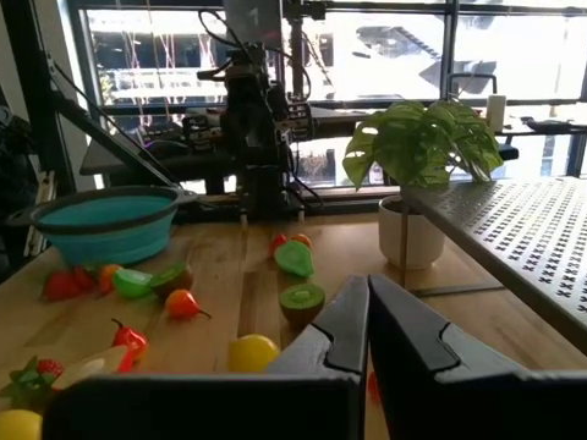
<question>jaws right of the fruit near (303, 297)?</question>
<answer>yep</answer>
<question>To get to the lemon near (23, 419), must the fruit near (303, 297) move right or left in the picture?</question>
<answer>left</answer>
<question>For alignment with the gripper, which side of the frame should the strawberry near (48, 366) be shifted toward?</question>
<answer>right</answer>
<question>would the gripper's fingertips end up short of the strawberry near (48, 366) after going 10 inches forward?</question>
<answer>nope</answer>
